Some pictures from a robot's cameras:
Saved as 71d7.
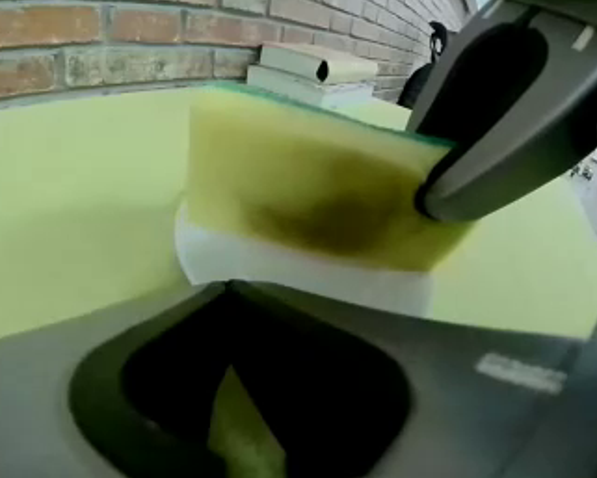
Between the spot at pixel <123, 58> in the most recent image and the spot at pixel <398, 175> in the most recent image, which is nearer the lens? The spot at pixel <398, 175> in the most recent image is in front.
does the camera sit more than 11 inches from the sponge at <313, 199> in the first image no
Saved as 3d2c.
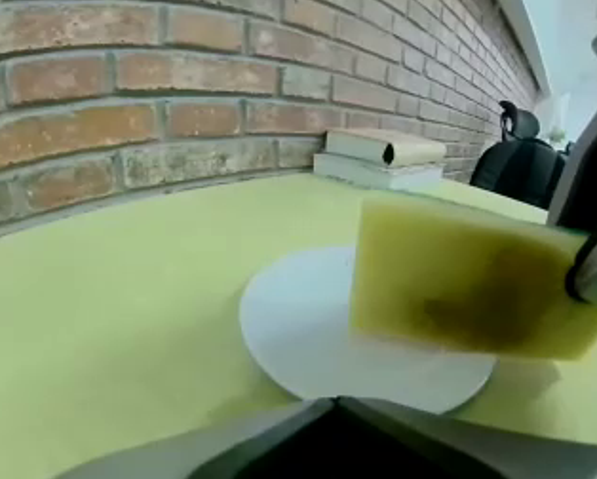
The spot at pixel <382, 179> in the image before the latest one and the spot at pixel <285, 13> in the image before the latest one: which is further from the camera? I think the spot at pixel <285, 13> in the image before the latest one.
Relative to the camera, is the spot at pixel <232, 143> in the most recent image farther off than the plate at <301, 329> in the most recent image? yes
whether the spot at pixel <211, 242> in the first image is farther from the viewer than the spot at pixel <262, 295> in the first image yes
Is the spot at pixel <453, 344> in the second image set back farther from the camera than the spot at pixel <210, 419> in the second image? yes
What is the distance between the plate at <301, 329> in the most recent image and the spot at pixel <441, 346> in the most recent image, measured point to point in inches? 3.0 inches or so.
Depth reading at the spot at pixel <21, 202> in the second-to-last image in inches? Roughly 4.8 inches.
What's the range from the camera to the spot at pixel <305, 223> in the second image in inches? Around 12.0 inches.
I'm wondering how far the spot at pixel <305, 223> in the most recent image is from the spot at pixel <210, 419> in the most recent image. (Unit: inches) About 8.8 inches.
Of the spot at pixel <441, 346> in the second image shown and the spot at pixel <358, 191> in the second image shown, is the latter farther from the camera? yes
